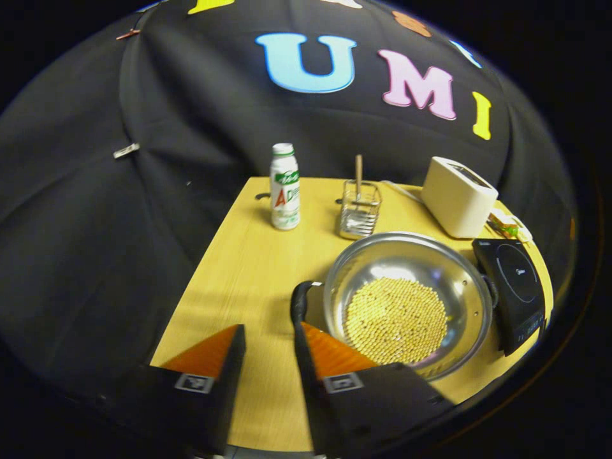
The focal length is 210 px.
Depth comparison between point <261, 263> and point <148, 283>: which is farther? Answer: point <148, 283>
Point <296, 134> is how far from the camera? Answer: around 64.9 cm
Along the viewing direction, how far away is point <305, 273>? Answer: around 34.9 cm
